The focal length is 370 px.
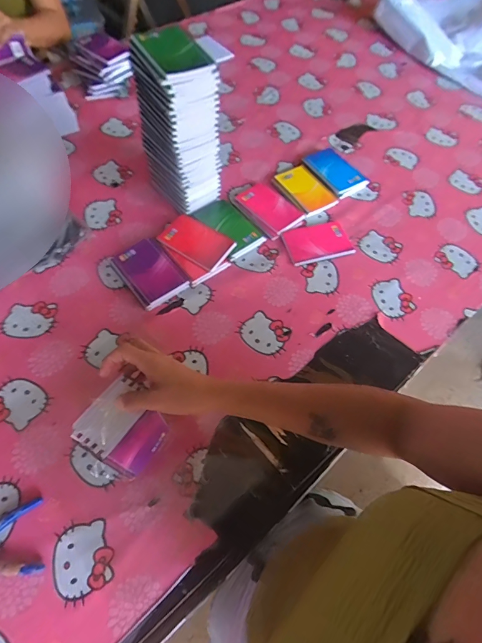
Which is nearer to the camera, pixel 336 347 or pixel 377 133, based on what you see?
pixel 336 347

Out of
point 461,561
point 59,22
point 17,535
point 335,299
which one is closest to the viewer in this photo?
point 461,561

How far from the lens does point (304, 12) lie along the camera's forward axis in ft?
4.182

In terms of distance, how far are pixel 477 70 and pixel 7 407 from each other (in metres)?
1.525

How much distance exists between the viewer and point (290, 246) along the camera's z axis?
0.738m

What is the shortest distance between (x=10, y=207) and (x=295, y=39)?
1088 mm

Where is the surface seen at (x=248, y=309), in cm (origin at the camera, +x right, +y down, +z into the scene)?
(1.4, -2.1, 67.1)

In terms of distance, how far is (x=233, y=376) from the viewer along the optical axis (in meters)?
0.614

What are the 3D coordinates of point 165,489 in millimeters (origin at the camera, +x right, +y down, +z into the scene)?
(-105, 236, 519)

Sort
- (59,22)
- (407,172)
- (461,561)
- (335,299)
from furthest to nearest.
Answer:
(59,22), (407,172), (335,299), (461,561)

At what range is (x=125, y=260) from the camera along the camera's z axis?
683 mm

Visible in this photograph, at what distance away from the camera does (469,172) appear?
92.3 centimetres

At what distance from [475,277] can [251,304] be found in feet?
1.530

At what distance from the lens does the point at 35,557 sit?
0.471 metres

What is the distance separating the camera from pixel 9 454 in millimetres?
534

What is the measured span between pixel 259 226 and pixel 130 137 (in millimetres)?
413

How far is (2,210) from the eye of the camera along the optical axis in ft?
1.832

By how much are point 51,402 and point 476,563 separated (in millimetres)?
561

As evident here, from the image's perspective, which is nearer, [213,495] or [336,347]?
[213,495]

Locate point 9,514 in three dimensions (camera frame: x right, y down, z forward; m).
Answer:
(-0.310, 0.259, 0.496)

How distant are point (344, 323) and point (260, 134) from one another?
1.850 feet

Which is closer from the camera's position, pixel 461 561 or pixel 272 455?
pixel 461 561

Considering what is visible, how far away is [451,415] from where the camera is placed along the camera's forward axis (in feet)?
1.222
